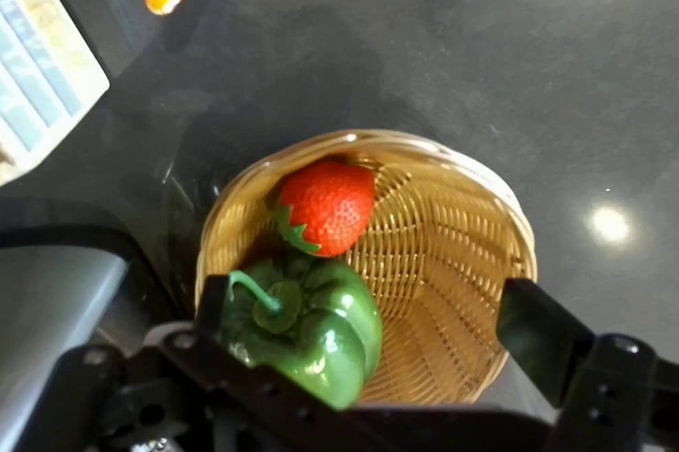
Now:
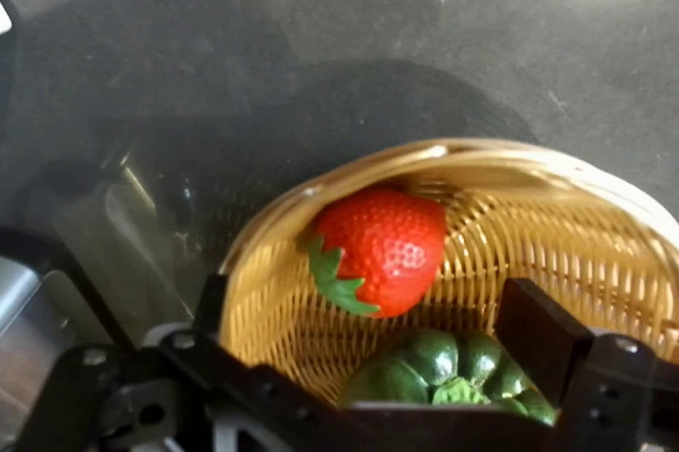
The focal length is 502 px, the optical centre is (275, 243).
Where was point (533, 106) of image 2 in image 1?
[481, 135]
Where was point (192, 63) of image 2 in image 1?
[238, 108]
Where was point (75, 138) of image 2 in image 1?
[148, 161]
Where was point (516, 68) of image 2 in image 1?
[468, 110]
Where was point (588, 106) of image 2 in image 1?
[519, 135]
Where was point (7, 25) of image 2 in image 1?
[105, 84]
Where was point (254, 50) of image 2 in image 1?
[282, 99]
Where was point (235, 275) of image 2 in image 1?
moved
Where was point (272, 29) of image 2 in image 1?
[295, 85]
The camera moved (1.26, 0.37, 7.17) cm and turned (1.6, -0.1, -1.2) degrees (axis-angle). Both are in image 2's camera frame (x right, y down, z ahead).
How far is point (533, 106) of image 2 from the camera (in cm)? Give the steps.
Match in image 1: (481, 135)
Lens distortion: small
Without the rotation = (481, 135) rotated by (-1.6, 0.1, 1.2) degrees = (483, 154)
Shift in x = 483 - 533 = -50 px
Pixels from centre = 483 - 275 = 208 px
Depth = (focal length * move right - pixels from centre * move ahead) / shift = (502 * 1.26 - 208 * 7.17) / (-50) = (632.52 - 1491.36) / (-50) = -858.84 / (-50) = 17.2 cm
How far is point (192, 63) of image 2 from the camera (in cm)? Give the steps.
Match in image 1: (238, 108)
Lens distortion: small
Without the rotation = (238, 108) rotated by (-1.6, 0.1, 1.2) degrees = (242, 122)
Shift in y = 122 - 63 = 59 px
Pixels from centre = 122 - 243 = -121 px
Depth = (focal length * move down - pixels from centre * move ahead) / shift = (502 * 0.37 - (-121) * 7.17) / 59 = (185.74 - (-867.57)) / 59 = 1053.31 / 59 = 17.9 cm
